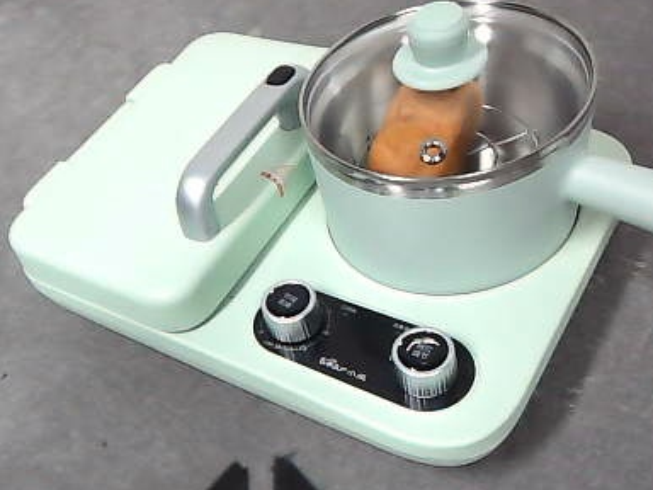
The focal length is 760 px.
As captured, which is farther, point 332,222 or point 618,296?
point 618,296

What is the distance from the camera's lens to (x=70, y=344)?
54.0 cm

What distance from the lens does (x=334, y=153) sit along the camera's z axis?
0.417 meters

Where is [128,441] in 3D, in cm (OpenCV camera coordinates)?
(-12.7, 12.6, 47.7)

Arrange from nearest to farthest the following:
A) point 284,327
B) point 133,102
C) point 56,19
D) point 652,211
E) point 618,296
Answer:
point 652,211 → point 284,327 → point 618,296 → point 133,102 → point 56,19

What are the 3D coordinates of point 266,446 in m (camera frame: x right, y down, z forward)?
(-0.037, 0.123, 0.460)

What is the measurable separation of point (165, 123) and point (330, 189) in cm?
17.3

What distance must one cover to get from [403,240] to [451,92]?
0.083m

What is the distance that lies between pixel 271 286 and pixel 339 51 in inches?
5.68

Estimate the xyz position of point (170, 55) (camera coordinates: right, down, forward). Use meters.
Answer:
(-0.157, -0.191, 0.779)

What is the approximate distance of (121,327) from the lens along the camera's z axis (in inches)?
19.19

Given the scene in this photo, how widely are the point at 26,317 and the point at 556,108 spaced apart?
39.6 cm

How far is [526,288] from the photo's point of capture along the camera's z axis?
44.4 centimetres

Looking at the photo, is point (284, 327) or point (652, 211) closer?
point (652, 211)

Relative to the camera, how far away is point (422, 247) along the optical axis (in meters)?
0.422

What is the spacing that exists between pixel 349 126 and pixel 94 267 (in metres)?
0.179

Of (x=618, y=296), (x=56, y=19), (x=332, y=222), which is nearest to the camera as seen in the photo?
(x=332, y=222)

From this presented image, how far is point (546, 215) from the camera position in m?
0.425

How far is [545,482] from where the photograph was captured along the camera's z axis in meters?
0.421

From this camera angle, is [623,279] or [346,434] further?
[623,279]

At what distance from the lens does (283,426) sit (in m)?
0.468

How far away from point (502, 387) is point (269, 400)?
0.440ft

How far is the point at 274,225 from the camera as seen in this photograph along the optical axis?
19.50 inches
